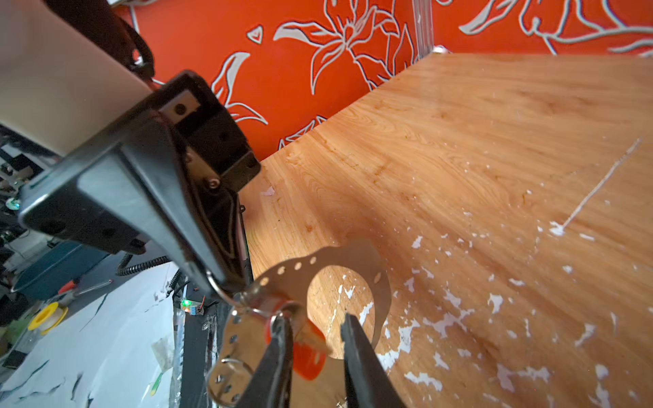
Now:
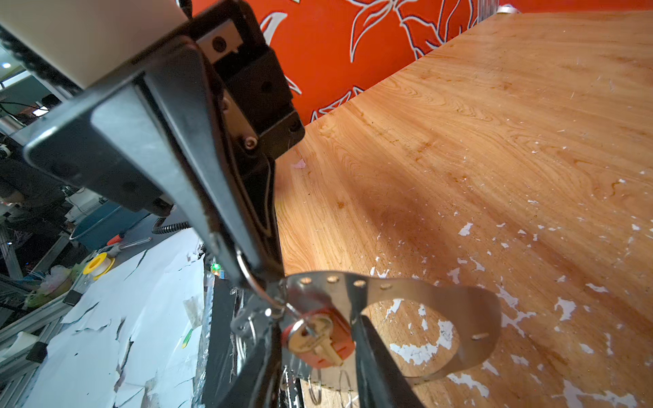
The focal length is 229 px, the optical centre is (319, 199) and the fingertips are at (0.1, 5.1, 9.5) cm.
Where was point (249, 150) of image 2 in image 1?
[212, 189]
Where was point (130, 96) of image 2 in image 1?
[110, 164]
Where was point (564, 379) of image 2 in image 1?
[497, 363]
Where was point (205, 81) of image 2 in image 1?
[172, 146]
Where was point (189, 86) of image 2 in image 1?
[159, 151]
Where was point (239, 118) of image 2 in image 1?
[202, 165]
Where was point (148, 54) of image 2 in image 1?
[121, 126]
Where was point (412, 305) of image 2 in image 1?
[376, 316]
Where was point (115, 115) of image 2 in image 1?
[99, 180]
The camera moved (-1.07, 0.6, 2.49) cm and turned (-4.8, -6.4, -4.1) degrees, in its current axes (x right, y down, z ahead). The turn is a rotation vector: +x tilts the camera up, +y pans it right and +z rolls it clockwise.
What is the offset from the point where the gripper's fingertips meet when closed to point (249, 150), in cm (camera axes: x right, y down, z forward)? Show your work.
In image 1: (212, 189)
Lens distortion: small, but non-square pixels can throw off triangulation
Depth by eye ~ 11.4 cm
Right of the camera = (x - centre x) * depth / focal length = (249 - 319) * 11.4 / 229 = -3.5 cm
Down from the camera = (y - centre y) * depth / focal length = (150 - 199) * 11.4 / 229 = -2.4 cm
Offset = (right, down, depth) - fingertips = (-3.5, -2.4, 11.4) - (0.1, 5.1, 9.5) = (-3.6, -7.5, 1.9) cm
Would closing now pinch that exact spot? no
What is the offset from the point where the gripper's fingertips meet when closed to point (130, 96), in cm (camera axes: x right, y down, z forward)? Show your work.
In image 1: (110, 164)
Lens distortion: small, but non-square pixels can throw off triangulation
Depth by eye ~ 8.0 cm
Right of the camera ~ -6.6 cm
Down from the camera ~ -3.4 cm
Offset = (right, down, depth) - fingertips = (-6.6, -3.4, 8.0) - (0.1, 5.1, 9.5) = (-6.7, -8.5, -1.5) cm
Would closing now pinch that exact spot? no
